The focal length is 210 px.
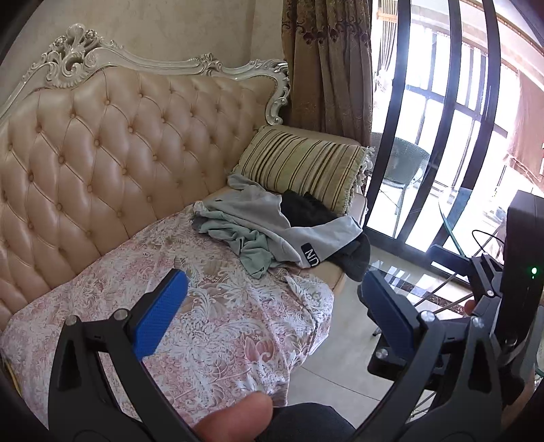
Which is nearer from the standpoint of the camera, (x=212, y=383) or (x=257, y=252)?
(x=212, y=383)

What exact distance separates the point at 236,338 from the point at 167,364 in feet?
0.446

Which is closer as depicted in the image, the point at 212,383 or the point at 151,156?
the point at 212,383

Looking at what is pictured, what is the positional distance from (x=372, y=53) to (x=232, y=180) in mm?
831

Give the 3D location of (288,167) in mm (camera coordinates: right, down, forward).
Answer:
(55, -182, 727)

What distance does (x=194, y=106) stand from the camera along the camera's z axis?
613 mm

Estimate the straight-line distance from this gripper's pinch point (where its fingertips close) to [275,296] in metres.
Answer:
0.315

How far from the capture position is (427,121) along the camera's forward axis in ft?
2.308

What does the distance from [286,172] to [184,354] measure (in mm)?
624

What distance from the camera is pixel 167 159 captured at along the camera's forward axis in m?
0.583

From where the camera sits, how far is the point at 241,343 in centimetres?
32.0

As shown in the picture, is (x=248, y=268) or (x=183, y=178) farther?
(x=183, y=178)

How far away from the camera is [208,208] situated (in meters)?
0.609

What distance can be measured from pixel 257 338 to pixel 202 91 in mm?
769

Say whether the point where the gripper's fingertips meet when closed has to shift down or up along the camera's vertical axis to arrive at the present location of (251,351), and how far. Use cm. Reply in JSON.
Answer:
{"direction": "down", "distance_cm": 19.3}

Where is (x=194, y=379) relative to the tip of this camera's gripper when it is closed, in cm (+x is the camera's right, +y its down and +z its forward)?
(-12.5, 22.2, 11.7)

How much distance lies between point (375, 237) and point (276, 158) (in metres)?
0.805

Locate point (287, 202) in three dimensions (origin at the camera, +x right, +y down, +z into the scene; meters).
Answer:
(0.040, -0.048, 0.605)

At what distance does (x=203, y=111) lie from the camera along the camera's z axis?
0.646 metres

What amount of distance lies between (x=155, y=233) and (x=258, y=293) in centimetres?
35.4

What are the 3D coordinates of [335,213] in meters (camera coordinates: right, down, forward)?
(0.197, -0.017, 0.650)

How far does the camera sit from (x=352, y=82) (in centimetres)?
68.7

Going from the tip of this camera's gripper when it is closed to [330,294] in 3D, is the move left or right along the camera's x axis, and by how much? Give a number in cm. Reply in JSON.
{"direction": "right", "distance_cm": 13.8}

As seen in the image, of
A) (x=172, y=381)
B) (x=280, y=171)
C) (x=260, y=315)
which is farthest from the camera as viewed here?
(x=280, y=171)

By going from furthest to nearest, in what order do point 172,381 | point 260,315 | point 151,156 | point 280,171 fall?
point 280,171, point 151,156, point 260,315, point 172,381

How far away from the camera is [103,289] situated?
0.354 metres

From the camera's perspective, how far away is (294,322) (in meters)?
0.377
